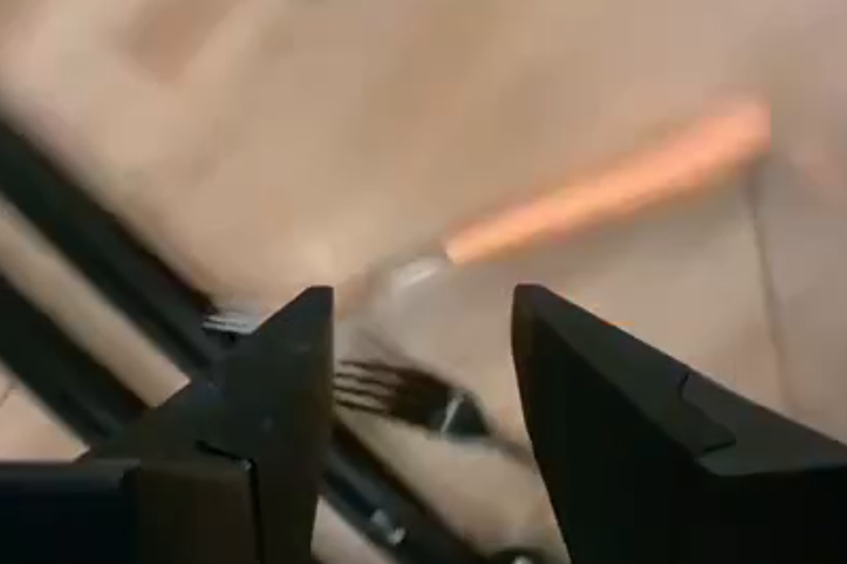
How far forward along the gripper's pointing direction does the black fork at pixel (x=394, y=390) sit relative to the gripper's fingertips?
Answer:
Still 0.126 meters.
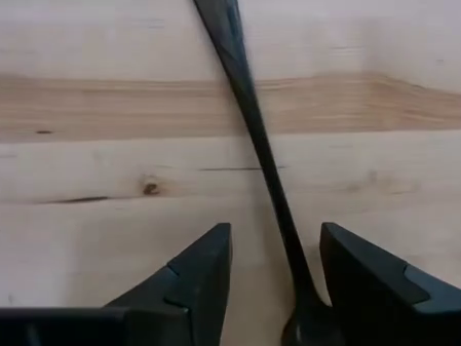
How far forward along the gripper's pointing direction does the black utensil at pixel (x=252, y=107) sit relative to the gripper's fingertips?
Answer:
Still 0.021 meters.
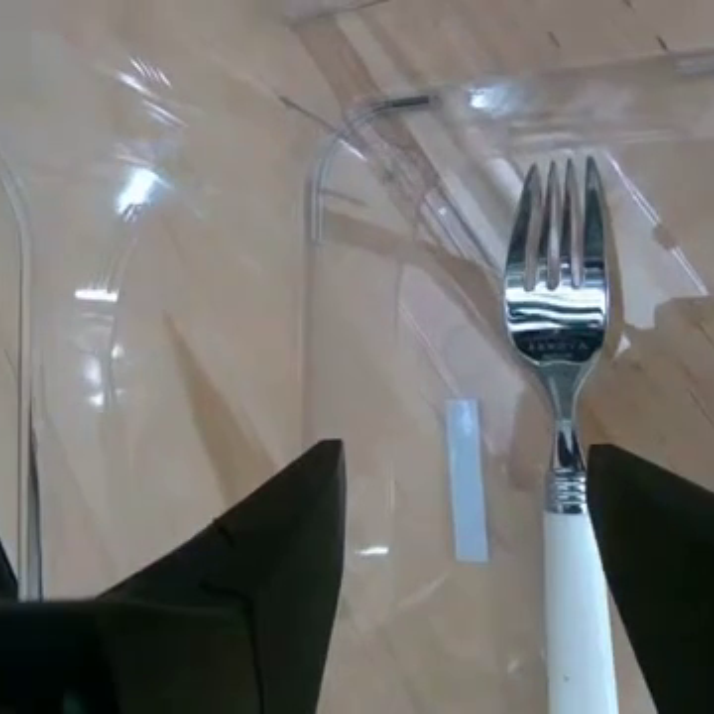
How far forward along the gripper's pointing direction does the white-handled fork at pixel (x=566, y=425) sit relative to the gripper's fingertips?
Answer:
Still 0.046 meters.
